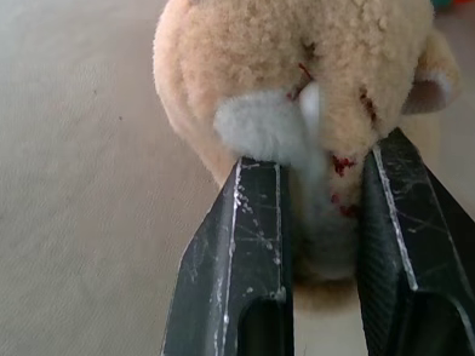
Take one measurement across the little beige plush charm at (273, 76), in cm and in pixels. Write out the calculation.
True size ~ 5.3 cm
Endpoints: (152, 50), (433, 112)
Size in pixels = sqrt((433 - 152)**2 + (112 - 50)**2) = 288 px
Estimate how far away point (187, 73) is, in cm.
7.8
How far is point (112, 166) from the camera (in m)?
0.118
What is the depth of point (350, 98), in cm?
7.3
